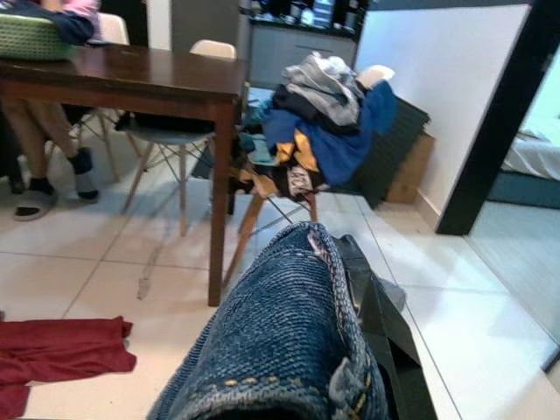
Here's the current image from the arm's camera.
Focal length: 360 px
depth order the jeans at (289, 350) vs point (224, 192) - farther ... point (224, 192)
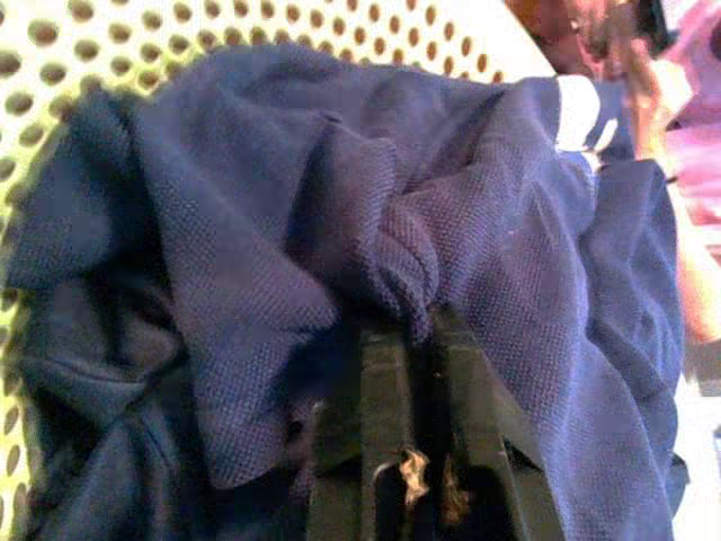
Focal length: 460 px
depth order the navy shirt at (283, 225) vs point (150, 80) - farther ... point (150, 80)
